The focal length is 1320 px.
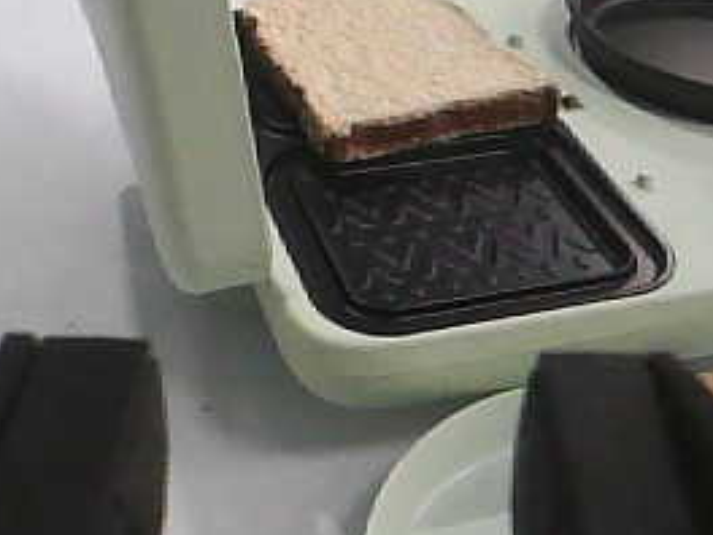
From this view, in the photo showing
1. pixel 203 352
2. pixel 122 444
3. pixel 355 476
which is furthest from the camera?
pixel 203 352

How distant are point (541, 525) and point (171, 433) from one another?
39.0 centimetres

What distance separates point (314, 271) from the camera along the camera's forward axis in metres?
0.48

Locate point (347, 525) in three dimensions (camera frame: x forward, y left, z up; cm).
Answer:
(45.8, 0.3, -8.6)

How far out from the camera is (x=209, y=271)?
40.6 cm

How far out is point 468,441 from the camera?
467 mm

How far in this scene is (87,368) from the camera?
10.7 centimetres

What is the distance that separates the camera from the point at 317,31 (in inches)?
23.18

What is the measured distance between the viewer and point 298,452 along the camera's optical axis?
482 millimetres

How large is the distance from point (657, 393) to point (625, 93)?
0.49 meters

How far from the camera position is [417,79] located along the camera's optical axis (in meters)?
0.55

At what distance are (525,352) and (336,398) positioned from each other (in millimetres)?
67

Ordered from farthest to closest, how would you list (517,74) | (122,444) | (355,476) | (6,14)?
(6,14), (517,74), (355,476), (122,444)

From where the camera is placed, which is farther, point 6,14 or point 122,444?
point 6,14

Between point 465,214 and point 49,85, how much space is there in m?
0.27

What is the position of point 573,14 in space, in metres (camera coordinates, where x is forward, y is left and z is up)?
(0.601, -0.100, 0.116)

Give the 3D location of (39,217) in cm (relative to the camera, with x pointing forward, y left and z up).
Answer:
(58.9, 14.1, 2.2)

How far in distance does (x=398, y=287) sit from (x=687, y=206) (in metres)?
0.12

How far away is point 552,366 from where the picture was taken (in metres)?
0.11

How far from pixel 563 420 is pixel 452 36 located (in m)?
0.50

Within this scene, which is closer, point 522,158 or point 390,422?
point 390,422

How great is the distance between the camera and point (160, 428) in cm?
11.2

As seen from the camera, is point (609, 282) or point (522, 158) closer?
point (609, 282)
